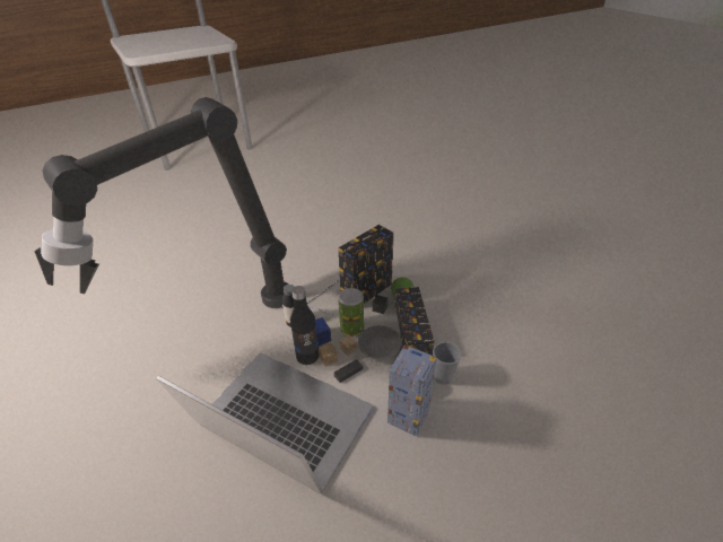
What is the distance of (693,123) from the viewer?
230.3 cm

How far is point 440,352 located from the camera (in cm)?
109.6

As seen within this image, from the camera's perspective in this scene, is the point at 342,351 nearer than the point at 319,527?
No

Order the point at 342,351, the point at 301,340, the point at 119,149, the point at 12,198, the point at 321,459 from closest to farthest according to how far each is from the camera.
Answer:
1. the point at 119,149
2. the point at 321,459
3. the point at 301,340
4. the point at 342,351
5. the point at 12,198

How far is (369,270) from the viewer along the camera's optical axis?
1259 millimetres

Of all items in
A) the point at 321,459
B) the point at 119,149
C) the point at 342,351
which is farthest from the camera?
the point at 342,351

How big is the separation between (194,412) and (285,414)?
0.197 m

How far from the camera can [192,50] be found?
1.777 metres

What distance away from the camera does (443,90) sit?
273.6cm

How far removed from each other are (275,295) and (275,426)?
1.328 ft

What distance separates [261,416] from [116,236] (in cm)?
97.0

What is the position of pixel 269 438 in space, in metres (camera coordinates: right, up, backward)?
(-0.156, -0.284, -0.765)

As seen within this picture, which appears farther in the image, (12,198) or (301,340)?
(12,198)

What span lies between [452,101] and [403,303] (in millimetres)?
1791

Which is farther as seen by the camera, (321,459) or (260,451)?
(321,459)

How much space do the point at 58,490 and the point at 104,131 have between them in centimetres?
196.1

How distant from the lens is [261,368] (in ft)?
3.698

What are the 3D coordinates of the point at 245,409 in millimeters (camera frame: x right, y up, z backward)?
(-266, -318, -1037)

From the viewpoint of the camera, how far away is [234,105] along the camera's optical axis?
2.589 meters

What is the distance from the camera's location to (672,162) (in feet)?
6.499

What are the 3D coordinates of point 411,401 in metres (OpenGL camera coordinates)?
(0.103, -0.266, -0.922)

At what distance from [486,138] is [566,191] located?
558mm

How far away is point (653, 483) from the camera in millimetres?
908
